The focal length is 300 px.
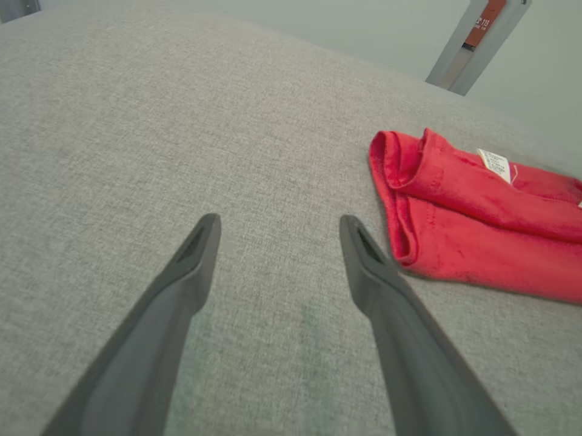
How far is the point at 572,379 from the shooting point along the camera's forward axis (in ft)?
0.508

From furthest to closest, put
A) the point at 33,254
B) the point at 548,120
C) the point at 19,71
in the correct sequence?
the point at 548,120, the point at 19,71, the point at 33,254

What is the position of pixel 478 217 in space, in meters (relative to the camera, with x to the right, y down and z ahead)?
(0.118, 0.000, 0.192)

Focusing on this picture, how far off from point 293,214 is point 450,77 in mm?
667

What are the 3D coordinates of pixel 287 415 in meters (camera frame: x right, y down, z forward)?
(-0.002, 0.079, 0.119)

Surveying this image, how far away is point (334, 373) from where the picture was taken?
0.131 meters

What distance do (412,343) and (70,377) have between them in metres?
0.122

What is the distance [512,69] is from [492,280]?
65.7 cm

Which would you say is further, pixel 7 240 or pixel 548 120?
pixel 548 120

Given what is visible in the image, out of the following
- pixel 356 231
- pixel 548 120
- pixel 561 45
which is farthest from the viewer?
pixel 548 120

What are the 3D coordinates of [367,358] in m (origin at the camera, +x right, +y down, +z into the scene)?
(0.035, 0.064, 0.138)

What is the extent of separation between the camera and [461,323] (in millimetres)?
157

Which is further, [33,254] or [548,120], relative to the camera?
[548,120]

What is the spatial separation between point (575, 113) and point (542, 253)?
70.1cm

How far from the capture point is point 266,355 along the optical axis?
0.418 feet

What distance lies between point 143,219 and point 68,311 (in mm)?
52

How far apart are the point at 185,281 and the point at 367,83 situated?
0.302 m

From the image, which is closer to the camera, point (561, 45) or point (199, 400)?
point (199, 400)

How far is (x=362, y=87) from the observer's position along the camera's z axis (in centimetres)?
29.6

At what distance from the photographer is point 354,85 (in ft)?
0.969

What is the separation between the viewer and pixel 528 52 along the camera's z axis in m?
0.583

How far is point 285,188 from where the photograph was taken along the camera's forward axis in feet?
0.593

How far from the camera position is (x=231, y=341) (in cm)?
12.7
